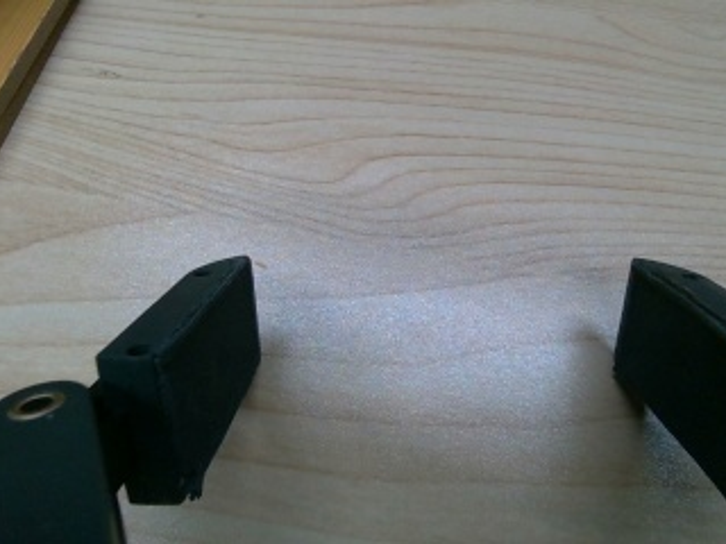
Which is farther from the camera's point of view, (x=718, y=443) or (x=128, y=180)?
(x=128, y=180)

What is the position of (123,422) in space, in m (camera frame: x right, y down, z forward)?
(-0.030, 0.019, 0.064)

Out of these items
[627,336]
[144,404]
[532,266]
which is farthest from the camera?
[532,266]

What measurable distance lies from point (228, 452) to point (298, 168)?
68 millimetres

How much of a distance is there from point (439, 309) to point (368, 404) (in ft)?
0.083

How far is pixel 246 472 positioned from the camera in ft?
0.304

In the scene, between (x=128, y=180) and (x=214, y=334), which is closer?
(x=214, y=334)

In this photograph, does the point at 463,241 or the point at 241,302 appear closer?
the point at 241,302

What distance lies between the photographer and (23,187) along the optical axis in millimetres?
127

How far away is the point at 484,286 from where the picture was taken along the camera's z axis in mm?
108

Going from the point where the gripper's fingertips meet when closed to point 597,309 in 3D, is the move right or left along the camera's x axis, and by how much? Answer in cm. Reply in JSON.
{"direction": "right", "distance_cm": 3.4}

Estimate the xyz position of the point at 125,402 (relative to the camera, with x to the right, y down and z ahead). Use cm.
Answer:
(-2.9, 1.6, 6.4)

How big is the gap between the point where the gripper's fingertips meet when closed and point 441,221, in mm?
19

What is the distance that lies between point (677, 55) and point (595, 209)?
0.220ft

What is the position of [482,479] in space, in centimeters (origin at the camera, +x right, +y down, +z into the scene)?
(2.2, 3.9, 9.0)

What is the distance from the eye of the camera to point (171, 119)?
0.447 ft

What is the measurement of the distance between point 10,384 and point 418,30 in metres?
0.139

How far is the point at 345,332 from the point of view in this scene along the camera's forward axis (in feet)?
0.344

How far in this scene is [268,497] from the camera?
0.297 feet

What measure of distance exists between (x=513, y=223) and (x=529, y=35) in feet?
0.231

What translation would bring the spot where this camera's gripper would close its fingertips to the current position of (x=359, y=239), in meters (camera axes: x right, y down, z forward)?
(-0.018, -0.014, 0.004)

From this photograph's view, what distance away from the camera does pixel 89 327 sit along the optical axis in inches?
4.27

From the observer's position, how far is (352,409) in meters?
0.097

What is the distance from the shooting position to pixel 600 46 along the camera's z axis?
0.471 ft

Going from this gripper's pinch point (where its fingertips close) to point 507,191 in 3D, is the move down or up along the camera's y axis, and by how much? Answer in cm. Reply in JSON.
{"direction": "up", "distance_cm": 2.6}

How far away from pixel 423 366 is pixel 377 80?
0.084 metres

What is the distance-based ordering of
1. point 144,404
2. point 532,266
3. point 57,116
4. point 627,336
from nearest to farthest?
point 144,404
point 627,336
point 532,266
point 57,116
